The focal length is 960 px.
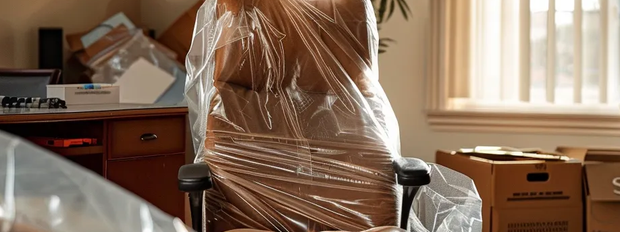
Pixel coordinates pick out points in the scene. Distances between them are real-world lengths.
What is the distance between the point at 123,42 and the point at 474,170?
171 centimetres

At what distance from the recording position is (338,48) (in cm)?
262

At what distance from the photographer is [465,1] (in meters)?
4.29

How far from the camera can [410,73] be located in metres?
4.39

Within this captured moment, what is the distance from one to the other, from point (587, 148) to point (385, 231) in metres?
1.97

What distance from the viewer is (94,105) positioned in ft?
9.66

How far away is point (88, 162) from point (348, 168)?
2.76ft

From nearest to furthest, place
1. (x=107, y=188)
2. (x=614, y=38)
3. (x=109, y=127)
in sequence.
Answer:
(x=107, y=188), (x=109, y=127), (x=614, y=38)

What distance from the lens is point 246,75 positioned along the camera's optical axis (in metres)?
2.55

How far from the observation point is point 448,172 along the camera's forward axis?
8.68 ft

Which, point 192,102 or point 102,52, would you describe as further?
point 102,52

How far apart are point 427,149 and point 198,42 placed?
6.52 feet

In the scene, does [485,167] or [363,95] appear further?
[485,167]

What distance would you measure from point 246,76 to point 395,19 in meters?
1.95

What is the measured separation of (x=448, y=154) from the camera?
3.76 m

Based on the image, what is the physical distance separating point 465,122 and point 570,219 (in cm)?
91

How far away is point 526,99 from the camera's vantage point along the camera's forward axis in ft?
13.9

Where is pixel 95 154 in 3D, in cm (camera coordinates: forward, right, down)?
(283, -64, 11)

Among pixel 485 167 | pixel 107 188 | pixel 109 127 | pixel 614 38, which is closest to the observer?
pixel 107 188

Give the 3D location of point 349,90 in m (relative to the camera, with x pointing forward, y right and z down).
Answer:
(2.60, 0.11, -0.07)

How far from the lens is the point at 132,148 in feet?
9.35

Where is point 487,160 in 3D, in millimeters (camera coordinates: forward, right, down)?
(3515, 648, 164)
